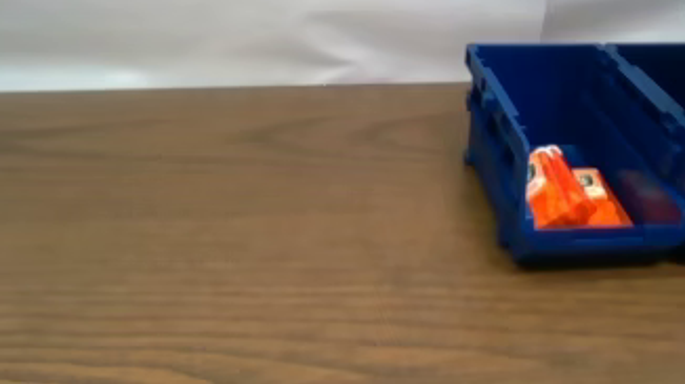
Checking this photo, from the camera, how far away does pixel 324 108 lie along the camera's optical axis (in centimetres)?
57.0

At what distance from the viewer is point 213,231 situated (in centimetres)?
42.4

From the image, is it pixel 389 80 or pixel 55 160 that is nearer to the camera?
pixel 55 160

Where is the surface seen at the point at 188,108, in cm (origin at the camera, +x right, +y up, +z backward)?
(-12.8, 7.0, -57.1)

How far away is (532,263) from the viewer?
0.394m

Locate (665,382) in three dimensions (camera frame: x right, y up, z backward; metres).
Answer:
(0.153, -0.091, -0.318)

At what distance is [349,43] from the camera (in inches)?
22.75

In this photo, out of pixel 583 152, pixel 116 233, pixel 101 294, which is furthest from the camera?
pixel 583 152

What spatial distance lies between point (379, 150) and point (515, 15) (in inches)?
6.98

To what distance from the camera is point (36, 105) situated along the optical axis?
576mm

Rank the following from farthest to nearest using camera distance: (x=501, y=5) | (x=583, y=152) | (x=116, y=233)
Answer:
(x=501, y=5) → (x=583, y=152) → (x=116, y=233)

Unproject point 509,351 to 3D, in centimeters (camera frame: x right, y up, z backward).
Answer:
(8.3, -7.9, -33.6)

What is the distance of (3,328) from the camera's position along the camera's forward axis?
1.158ft

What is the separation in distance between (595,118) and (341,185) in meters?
0.179

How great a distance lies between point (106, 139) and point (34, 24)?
129mm

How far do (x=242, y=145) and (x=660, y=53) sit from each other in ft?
1.014

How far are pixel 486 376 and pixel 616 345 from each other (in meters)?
0.072

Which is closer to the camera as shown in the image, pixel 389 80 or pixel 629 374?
pixel 629 374

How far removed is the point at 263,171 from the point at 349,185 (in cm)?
6.4

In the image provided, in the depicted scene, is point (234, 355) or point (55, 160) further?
point (55, 160)

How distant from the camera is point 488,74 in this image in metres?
0.419

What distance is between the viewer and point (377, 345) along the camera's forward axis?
34.1cm

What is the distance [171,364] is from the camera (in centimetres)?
33.2
